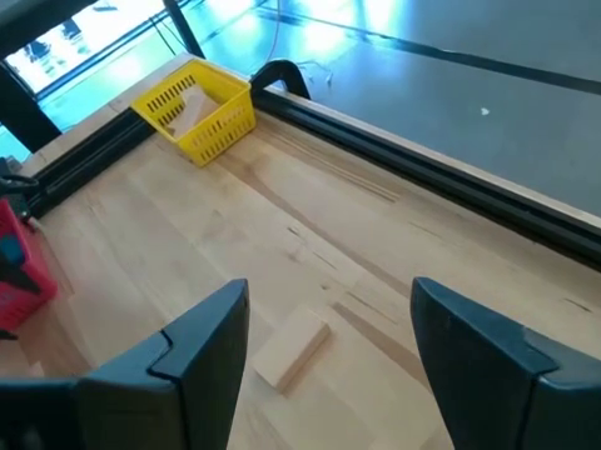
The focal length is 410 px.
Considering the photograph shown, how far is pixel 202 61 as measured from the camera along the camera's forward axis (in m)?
0.56

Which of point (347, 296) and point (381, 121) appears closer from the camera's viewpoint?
point (347, 296)

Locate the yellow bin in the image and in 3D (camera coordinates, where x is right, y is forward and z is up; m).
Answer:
(198, 110), at (-0.120, 0.477, 0.135)

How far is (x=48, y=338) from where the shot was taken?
396 mm

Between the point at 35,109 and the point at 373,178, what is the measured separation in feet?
2.56

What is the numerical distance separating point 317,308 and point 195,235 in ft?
0.54

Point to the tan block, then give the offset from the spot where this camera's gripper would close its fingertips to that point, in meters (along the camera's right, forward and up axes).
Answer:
[291,354], offset (-0.016, 0.187, -0.076)

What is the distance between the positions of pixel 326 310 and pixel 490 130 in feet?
4.92

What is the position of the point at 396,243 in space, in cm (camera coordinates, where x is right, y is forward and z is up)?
(8.1, 34.7, -1.5)

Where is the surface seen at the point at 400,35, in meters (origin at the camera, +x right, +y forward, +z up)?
(0.541, 2.207, 1.031)

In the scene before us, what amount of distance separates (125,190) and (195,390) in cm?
50.0

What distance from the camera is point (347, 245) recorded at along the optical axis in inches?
14.17

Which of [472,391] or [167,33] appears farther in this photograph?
[167,33]

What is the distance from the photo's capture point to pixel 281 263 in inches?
14.55

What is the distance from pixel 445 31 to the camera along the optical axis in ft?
6.89

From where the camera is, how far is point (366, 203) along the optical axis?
38.4cm

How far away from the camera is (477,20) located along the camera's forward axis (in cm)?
207.3

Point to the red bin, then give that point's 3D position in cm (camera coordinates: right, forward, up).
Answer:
(24, 286), at (-27.1, 39.1, -6.1)

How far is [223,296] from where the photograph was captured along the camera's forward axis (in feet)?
0.30

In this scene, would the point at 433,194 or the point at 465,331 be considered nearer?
the point at 465,331
